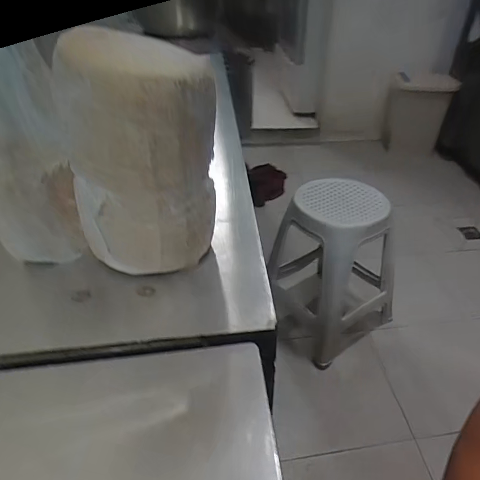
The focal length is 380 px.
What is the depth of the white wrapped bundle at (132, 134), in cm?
26.3
